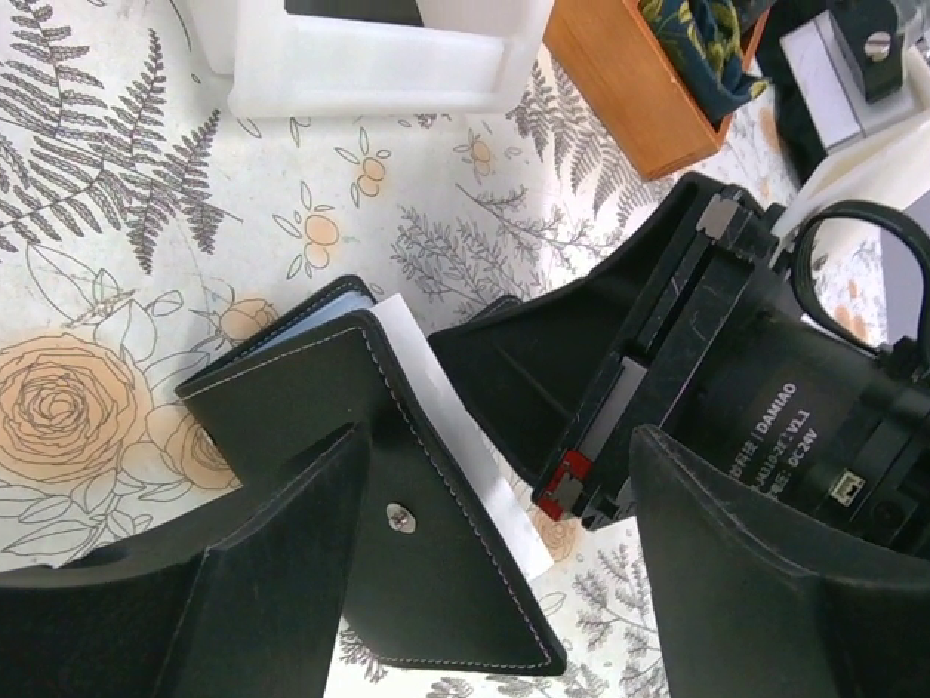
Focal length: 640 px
Estimate the distance from the camera to the black card holder seen at <440, 611>.
Answer: 15.2 cm.
How should I move, left or right, to get my gripper in line with the black card holder seen at <440, 611>?
Answer: Left.
